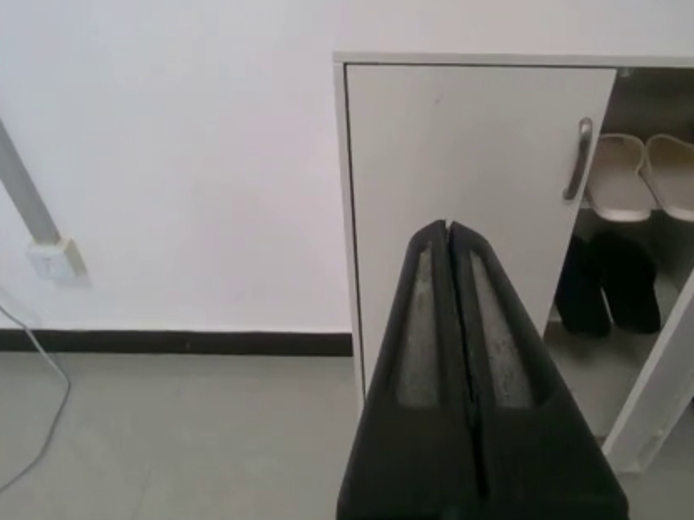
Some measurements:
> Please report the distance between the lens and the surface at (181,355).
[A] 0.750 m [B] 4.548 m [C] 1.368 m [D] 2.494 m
C
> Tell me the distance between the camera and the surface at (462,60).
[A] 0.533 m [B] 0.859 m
A
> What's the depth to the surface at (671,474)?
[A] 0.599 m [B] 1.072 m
B
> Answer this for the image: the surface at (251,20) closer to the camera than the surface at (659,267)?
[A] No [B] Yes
B
